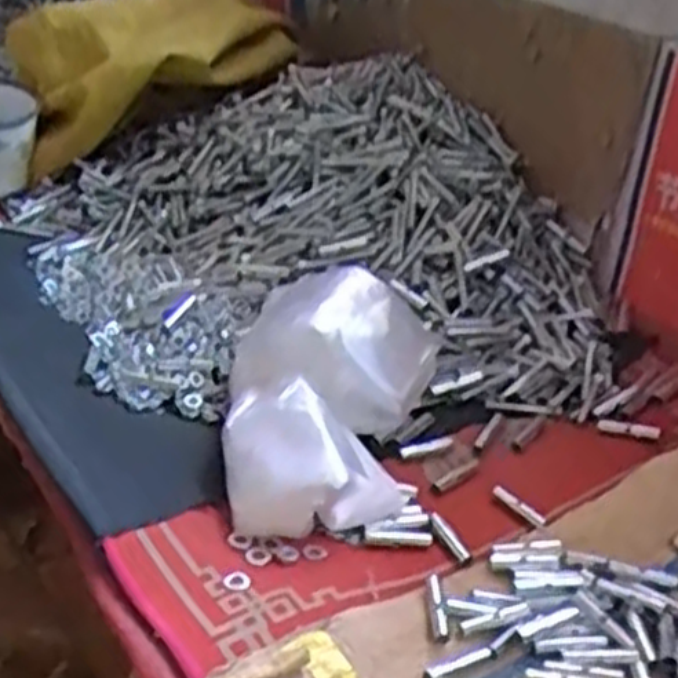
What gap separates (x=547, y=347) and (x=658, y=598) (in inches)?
9.91

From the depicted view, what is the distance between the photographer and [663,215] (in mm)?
836

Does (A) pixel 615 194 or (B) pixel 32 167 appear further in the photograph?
(B) pixel 32 167

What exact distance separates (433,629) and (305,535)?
10.0 centimetres

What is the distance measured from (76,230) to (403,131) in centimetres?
31.7

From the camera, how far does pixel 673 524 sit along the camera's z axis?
0.654 meters

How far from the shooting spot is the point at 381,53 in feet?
3.460

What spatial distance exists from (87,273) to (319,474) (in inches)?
14.75

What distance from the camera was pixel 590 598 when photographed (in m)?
0.597

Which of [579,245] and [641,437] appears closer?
[641,437]

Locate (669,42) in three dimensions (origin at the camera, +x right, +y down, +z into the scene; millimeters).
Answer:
(245, -221, 792)

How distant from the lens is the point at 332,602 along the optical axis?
1.879 feet

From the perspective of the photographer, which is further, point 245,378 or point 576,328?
point 576,328

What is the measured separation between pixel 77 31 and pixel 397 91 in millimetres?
313

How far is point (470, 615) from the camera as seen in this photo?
583 millimetres

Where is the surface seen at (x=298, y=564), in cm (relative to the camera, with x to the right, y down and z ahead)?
(-2.4, 13.6, 60.0)

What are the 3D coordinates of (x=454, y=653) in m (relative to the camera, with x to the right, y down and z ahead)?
(0.065, 0.178, 0.564)

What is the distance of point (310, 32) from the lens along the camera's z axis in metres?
1.175

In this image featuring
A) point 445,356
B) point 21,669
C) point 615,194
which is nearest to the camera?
point 445,356

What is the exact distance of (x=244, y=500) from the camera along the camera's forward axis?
615mm

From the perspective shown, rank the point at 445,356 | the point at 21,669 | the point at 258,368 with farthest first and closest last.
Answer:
the point at 21,669
the point at 445,356
the point at 258,368

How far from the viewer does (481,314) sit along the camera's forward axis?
2.704 ft

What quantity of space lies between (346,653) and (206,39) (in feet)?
2.086
